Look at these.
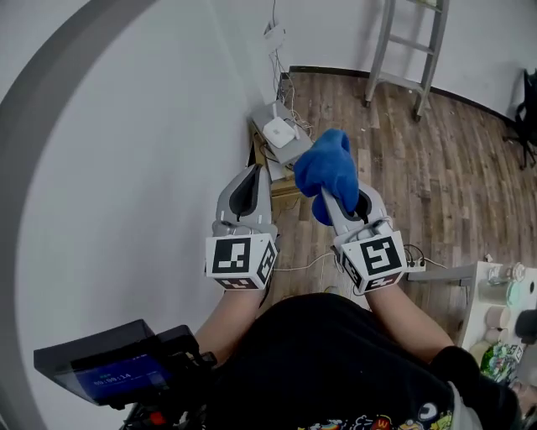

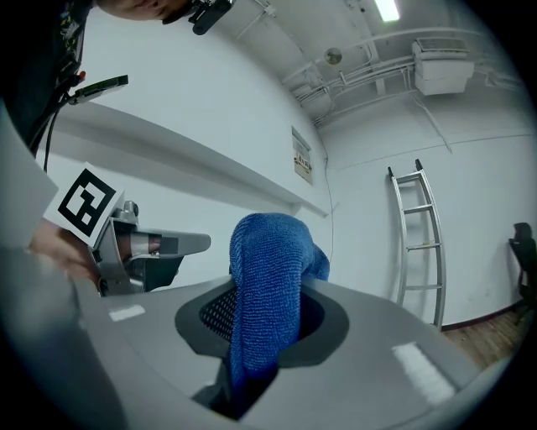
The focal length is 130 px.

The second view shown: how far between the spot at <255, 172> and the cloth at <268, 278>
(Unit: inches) They're about 26 in apart.
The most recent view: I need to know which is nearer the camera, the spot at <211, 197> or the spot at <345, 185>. The spot at <211, 197> sits closer.
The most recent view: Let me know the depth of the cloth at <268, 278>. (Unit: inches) Around 3 in.
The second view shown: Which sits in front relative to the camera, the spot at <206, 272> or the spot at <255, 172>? Closer: the spot at <206, 272>
